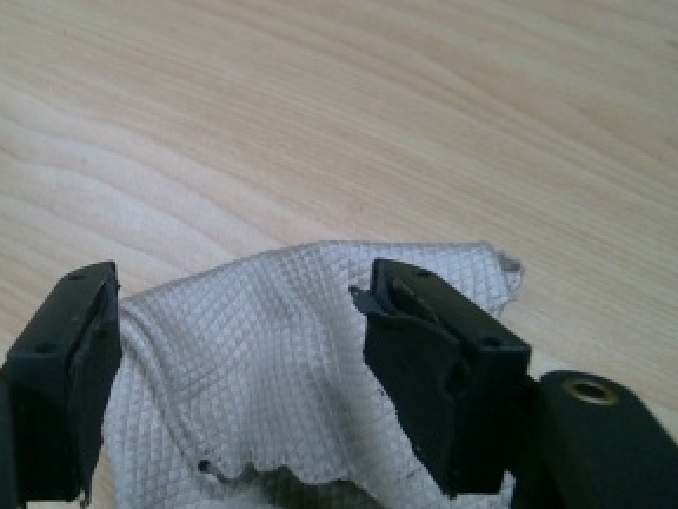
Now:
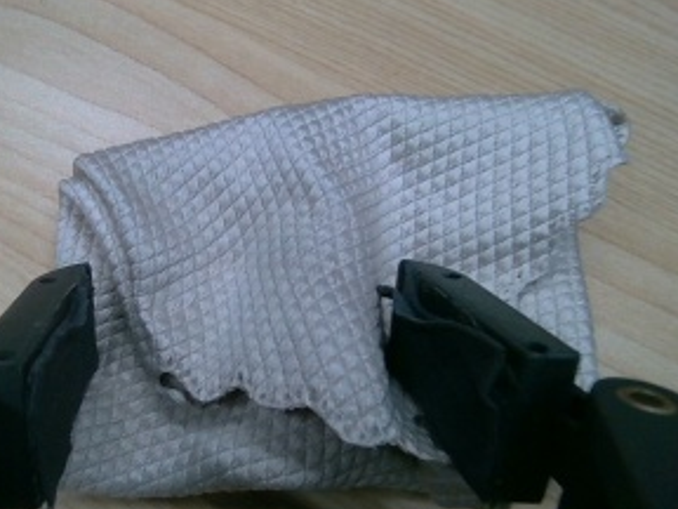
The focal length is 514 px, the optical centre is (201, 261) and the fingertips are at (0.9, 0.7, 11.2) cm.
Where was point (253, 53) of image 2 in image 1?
[247, 197]
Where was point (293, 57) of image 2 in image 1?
[278, 200]
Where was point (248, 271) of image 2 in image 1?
[254, 375]
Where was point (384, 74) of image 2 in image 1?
[351, 210]
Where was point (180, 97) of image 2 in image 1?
[192, 238]
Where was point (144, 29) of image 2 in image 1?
[163, 181]
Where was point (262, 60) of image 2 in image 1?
[254, 203]
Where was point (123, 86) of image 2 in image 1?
[148, 230]
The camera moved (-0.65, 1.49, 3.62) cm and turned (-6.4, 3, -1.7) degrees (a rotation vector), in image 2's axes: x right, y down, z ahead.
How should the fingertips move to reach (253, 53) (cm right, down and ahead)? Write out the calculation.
Match in image 1: (247, 197)
Lens distortion: small
Corrected for the turn = (247, 197) rotated by (6.4, -3, 1.7) degrees = (223, 139)
Parallax in y = 139 - 53 = 86 px
Pixels from centre = 139 - 261 = -122 px
Depth = (focal length × move down - pixels from centre × move ahead) / parallax = (514 × 1.49 - (-122) × 3.62) / 86 = (765.86 - (-441.64)) / 86 = 1207.5 / 86 = 14.0 cm
Right of the camera = (x - centre x) × depth / focal length = (253 - 201) × 14.0 / 514 = 1.4 cm
Down from the camera = (y - centre y) × depth / focal length = (53 - 261) × 14.0 / 514 = -5.7 cm
Offset = (right, down, depth) - fingertips = (1.4, -5.7, 14.0) - (0.9, 0.7, 11.2) = (0.5, -6.4, 2.8) cm
Is that point where the fingertips would close? no
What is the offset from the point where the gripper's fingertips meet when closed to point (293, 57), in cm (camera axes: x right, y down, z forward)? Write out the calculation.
Match in image 1: (278, 200)
Lens distortion: small
Corrected for the turn = (278, 200) rotated by (6.4, -3, 1.7) degrees = (255, 143)
Parallax in y = 143 - 57 = 86 px
Pixels from centre = 143 - 261 = -118 px
Depth = (focal length × move down - pixels from centre × move ahead) / parallax = (514 × 1.49 - (-118) × 3.62) / 86 = (765.86 - (-427.16)) / 86 = 1193.02 / 86 = 13.9 cm
Right of the camera = (x - centre x) × depth / focal length = (293 - 201) × 13.9 / 514 = 2.5 cm
Down from the camera = (y - centre y) × depth / focal length = (57 - 261) × 13.9 / 514 = -5.5 cm
Offset = (right, down, depth) - fingertips = (2.5, -5.5, 13.9) - (0.9, 0.7, 11.2) = (1.6, -6.2, 2.7) cm
Is that point where the fingertips would close? no
